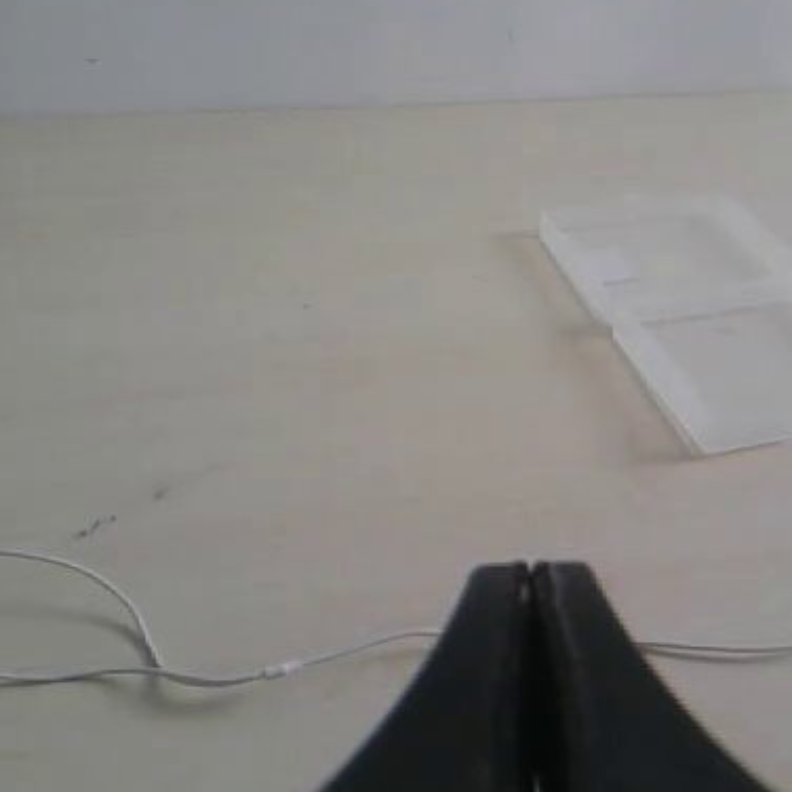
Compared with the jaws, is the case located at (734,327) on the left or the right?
right
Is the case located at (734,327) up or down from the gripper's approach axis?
down
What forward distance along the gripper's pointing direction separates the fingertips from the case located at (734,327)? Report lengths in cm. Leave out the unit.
36.1
